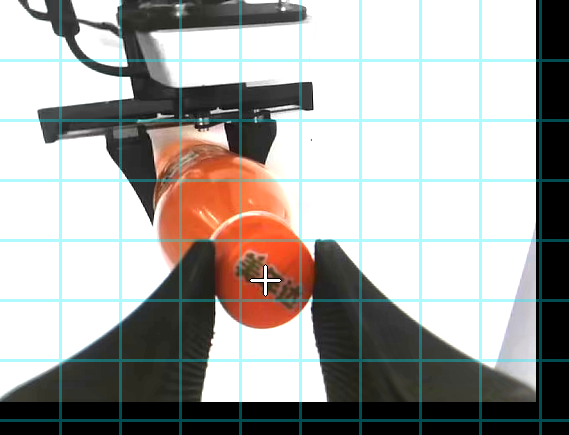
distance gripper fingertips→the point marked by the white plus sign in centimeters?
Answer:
0.8 centimeters
